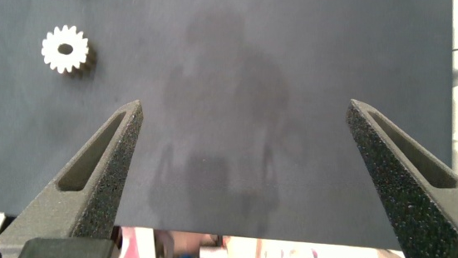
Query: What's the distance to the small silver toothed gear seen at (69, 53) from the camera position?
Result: It's about 26.3 cm away.
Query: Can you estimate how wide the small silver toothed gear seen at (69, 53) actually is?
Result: About 4.1 cm.
